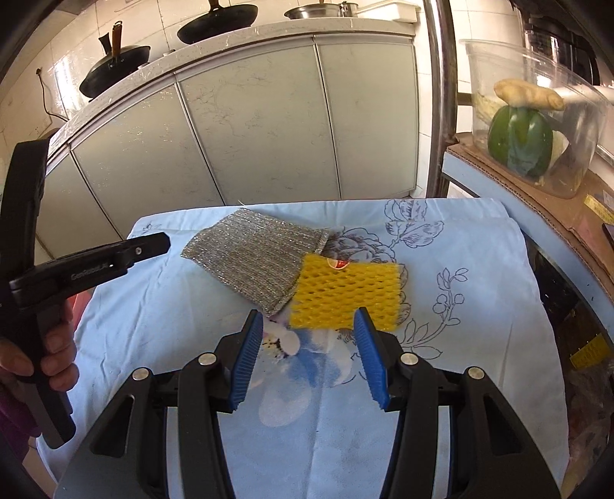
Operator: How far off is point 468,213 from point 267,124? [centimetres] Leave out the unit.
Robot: 59.3
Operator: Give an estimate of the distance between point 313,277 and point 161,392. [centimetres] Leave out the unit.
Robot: 13.4
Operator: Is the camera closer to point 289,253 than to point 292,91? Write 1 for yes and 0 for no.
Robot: 1
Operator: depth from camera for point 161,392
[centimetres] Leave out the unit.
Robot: 6.1
